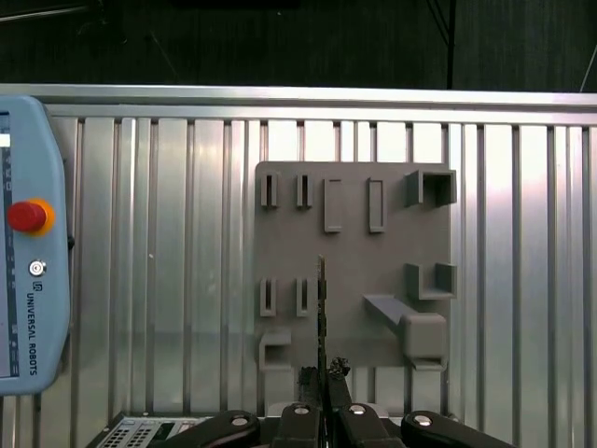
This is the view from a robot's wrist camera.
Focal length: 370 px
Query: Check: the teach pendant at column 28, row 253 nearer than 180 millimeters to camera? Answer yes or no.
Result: no
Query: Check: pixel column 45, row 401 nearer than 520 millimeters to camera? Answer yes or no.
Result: yes
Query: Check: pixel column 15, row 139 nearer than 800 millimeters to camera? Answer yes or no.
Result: yes
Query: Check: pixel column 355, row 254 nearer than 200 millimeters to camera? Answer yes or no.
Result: no
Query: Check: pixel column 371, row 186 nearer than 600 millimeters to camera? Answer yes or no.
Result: yes
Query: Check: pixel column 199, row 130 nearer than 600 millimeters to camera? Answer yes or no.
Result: yes
